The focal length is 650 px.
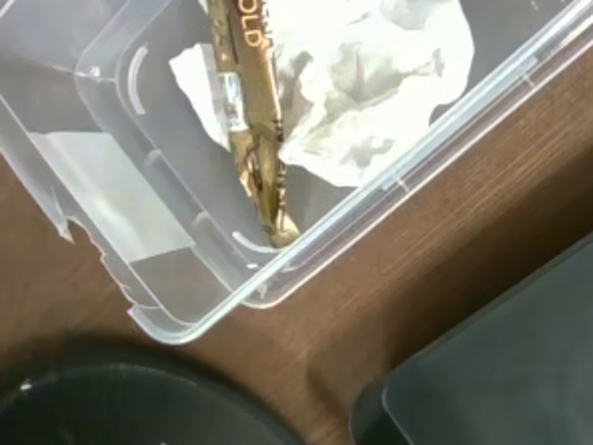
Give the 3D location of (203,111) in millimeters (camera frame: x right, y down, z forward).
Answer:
(-51, -62, 381)

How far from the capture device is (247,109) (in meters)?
0.34

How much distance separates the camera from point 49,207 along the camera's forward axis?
31.4cm

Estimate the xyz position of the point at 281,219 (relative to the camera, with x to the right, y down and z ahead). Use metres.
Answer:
(-0.007, -0.001, 0.356)

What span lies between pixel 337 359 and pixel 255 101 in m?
0.15

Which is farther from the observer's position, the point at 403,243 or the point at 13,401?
the point at 13,401

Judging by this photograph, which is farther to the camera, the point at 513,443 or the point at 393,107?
the point at 513,443

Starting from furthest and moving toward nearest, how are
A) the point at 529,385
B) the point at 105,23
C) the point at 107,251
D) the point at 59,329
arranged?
the point at 59,329
the point at 105,23
the point at 529,385
the point at 107,251

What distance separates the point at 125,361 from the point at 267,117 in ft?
0.63

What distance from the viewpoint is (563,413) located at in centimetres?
33.5

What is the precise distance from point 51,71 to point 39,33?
2.9 cm

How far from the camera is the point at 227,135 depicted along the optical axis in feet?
1.22

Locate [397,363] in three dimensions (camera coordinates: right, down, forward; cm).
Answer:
(5.9, 8.2, 36.7)

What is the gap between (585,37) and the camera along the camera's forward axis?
1.051 feet

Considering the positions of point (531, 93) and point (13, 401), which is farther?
point (13, 401)

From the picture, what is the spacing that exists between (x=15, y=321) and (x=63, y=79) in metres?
0.18

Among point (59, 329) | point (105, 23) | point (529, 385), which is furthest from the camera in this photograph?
point (59, 329)

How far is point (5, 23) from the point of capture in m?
0.33

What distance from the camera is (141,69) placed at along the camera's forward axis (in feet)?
1.33

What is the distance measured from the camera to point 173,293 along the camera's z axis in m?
0.32

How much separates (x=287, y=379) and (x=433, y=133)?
7.54 inches

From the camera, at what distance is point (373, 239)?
368 millimetres

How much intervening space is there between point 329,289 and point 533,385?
0.13m
